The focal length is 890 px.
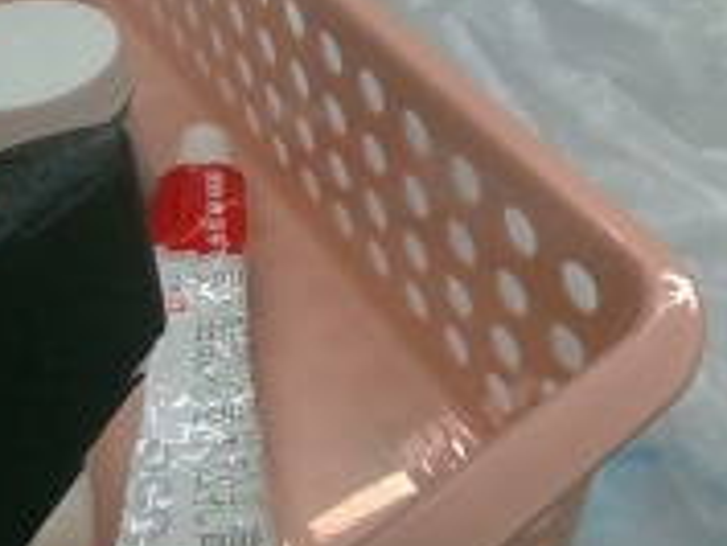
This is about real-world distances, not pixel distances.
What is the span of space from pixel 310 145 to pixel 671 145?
11.1cm

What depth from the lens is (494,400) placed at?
0.600ft

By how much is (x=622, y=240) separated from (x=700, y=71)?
0.175 metres

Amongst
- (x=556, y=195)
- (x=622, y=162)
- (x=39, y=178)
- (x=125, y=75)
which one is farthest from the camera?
(x=622, y=162)

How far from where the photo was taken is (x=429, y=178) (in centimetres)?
16.6

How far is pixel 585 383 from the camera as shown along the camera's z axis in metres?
0.110

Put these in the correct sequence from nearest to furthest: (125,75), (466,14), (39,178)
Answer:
(39,178) → (125,75) → (466,14)

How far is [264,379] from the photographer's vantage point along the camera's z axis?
0.212m

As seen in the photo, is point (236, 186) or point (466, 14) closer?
point (236, 186)

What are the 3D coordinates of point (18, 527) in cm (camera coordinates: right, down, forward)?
(-2.4, 1.9, 7.4)

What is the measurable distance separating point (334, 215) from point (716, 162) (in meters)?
0.115

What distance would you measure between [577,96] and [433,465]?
0.132m

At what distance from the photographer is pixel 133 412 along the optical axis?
0.210 meters

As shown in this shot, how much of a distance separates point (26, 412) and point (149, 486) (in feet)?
0.377

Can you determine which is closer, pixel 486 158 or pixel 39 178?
pixel 39 178

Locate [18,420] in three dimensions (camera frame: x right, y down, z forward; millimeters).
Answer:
(-25, 11, 73)

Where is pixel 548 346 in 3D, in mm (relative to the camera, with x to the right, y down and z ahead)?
(32, 13, 154)

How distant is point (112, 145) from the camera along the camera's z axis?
0.084m

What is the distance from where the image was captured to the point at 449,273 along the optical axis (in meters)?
0.175

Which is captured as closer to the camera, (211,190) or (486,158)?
(486,158)

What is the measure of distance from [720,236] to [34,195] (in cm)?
19.5

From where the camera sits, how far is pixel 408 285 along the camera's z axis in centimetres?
19.5

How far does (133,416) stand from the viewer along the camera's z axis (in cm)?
20.9
